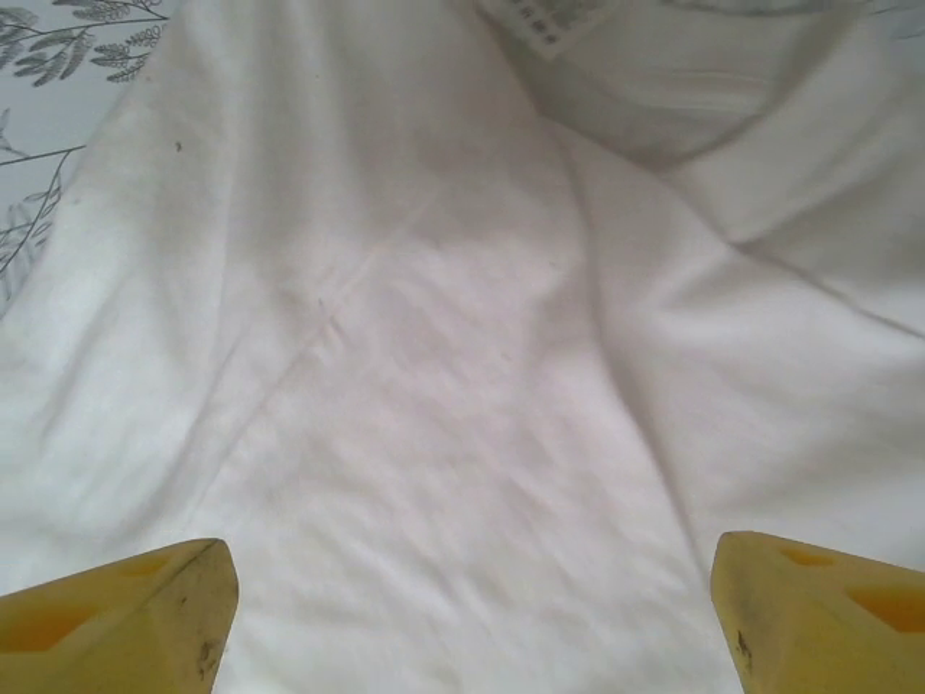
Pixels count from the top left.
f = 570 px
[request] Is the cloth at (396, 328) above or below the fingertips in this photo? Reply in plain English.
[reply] In the photo, the cloth at (396, 328) is above the fingertips.
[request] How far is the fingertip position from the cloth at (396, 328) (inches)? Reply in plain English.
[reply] The gap between the jaw tips and the cloth at (396, 328) is about 3.5 in.
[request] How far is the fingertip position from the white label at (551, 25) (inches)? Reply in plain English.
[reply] The gap between the jaw tips and the white label at (551, 25) is about 5.7 in.
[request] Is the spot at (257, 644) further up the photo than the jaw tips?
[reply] No.
